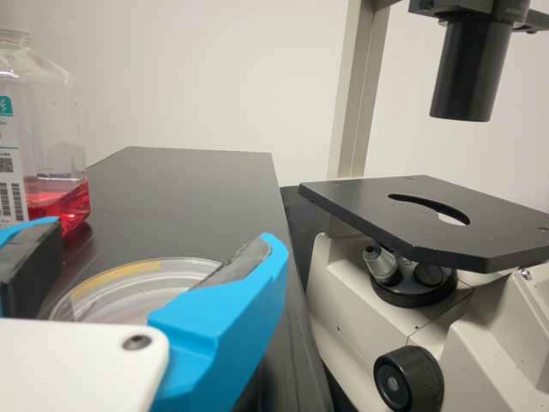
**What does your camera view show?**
Blue gripper fingers are around a clear round dish on a dark bench, with a bottle of red liquid to the left and a microscope with a black stage to the right.

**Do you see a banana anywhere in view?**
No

**What distance separates the point @ (129, 287) from the camera? Measure in cm. Number only.**
20.4

**Is pixel (480, 386) farther from the camera than pixel (224, 135), or is it the other way around?**
pixel (224, 135)

**Give me the range from the camera to pixel (109, 98). Measure in cm. Number only.**
104.3

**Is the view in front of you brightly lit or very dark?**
Fairly bright, with soft indoor light

